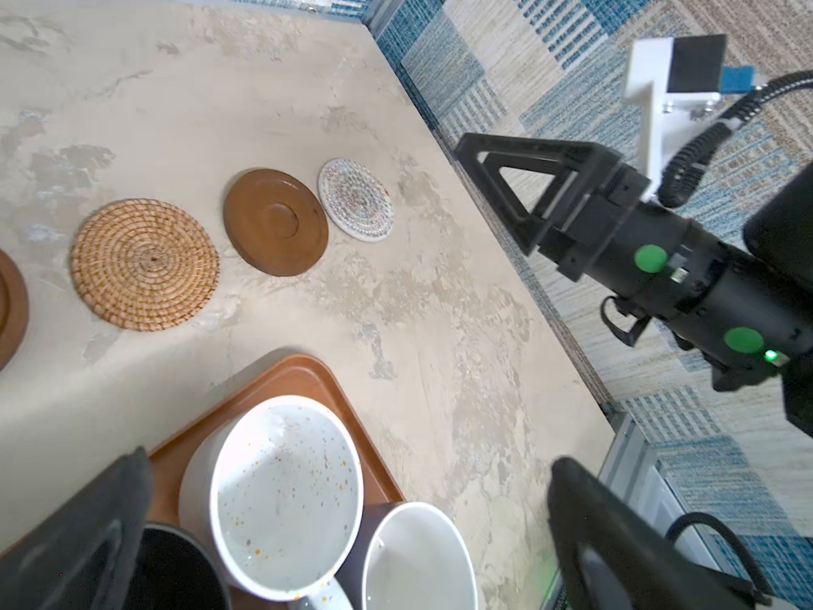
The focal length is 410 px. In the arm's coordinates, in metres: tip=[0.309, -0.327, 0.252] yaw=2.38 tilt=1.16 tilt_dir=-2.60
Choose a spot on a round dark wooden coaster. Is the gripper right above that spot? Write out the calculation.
Round dark wooden coaster: pixel (274, 218)
Spot straight below the gripper: (150, 533)
Gap right in the picture ≈ 0.053 m
Gap up in the picture ≈ 0.248 m
Picture right, in the arm's axes = (cos(yaw), sin(yaw)) = (cos(2.38), sin(2.38)) = (-0.724, 0.690)
Picture up, in the arm's axes = (-sin(yaw), cos(yaw)) = (-0.690, -0.724)
Move = gap right · picture right + gap up · picture up = 0.053 · (-0.724, 0.690) + 0.248 · (-0.690, -0.724) = (-0.209, -0.143) m
New position = tip + move = (0.309, -0.327) + (-0.209, -0.143) = (0.100, -0.470) m
Distance to move = √((-0.209)² + (-0.143)²) = 0.253 m
Lined up (within 0.02 m)? 0.253 ≥ 0.02, so no
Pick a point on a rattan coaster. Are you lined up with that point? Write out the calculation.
Rattan coaster: pixel (144, 262)
Spot straight below the gripper: (150, 533)
Gap right in the picture ≈ -0.048 m
Gap up in the picture ≈ 0.168 m
Picture right, in the arm's axes = (cos(yaw), sin(yaw)) = (cos(2.38), sin(2.38)) = (-0.724, 0.690)
Picture up, in the arm's axes = (-sin(yaw), cos(yaw)) = (-0.690, -0.724)
Move = gap right · picture right + gap up · picture up = -0.048 · (-0.724, 0.690) + 0.168 · (-0.690, -0.724) = (-0.081, -0.155) m
New position = tip + move = (0.309, -0.327) + (-0.081, -0.155) = (0.228, -0.482) m
Distance to move = √((-0.081)² + (-0.155)²) = 0.175 m
Lined up (within 0.02 m)? 0.175 ≥ 0.02, so no
